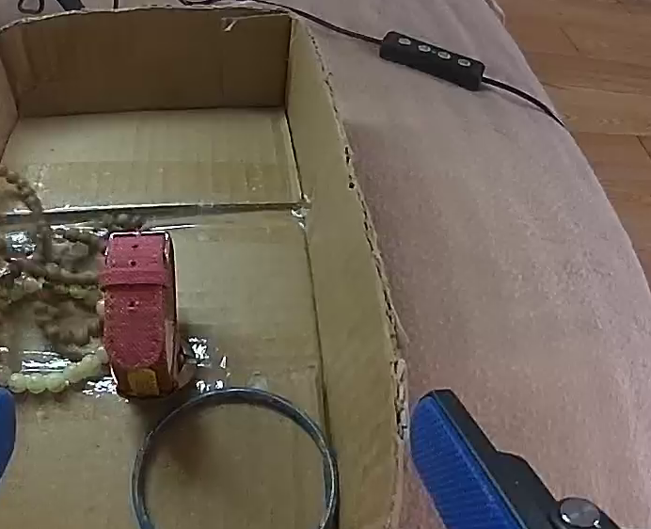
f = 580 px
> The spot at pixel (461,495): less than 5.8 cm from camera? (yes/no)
no
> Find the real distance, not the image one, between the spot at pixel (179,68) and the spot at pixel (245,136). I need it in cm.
5.1 cm
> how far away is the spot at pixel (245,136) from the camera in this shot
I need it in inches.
11.5 in
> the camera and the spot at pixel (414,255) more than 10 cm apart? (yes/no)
yes
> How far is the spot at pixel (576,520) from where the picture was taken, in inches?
3.0 in
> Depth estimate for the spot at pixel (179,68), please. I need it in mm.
284 mm
